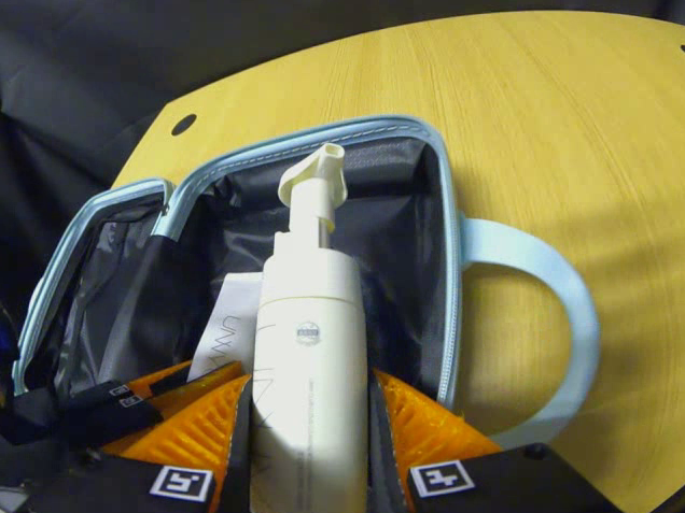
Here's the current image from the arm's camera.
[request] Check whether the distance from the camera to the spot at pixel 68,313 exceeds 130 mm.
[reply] yes
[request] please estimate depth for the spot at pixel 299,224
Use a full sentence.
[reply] From where the picture was taken, the spot at pixel 299,224 is about 15.8 cm away.
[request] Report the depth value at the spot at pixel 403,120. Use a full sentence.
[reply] The estimated depth of the spot at pixel 403,120 from the camera is 20.8 cm.
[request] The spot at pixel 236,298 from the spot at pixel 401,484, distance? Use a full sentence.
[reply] Taking depth into account, the spot at pixel 236,298 and the spot at pixel 401,484 are 22.1 cm apart.
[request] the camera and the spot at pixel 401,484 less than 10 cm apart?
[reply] yes
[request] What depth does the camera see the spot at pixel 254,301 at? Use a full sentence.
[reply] The distance from the camera to the spot at pixel 254,301 is 25.7 cm.
